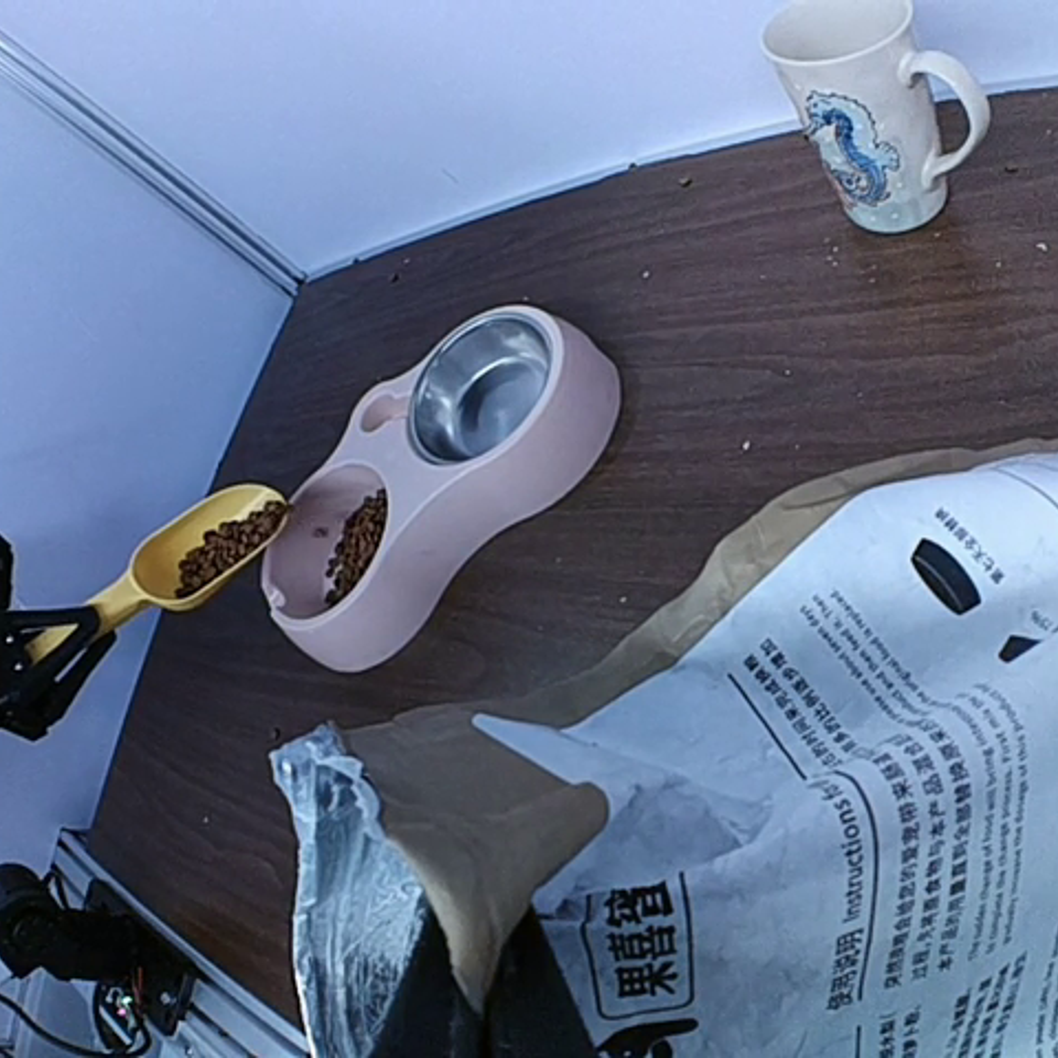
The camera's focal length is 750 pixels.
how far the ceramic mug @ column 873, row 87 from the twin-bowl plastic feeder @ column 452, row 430 35.6 centimetres
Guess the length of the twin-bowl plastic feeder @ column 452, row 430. 28.6 centimetres
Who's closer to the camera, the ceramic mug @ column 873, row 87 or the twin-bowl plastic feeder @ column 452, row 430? the ceramic mug
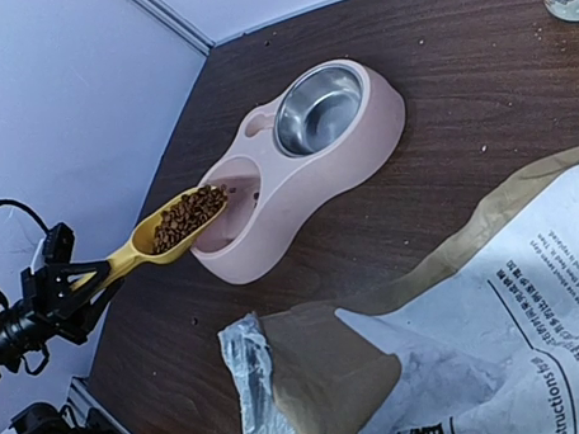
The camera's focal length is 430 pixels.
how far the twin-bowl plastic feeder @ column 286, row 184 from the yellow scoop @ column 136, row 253 18.2 centimetres
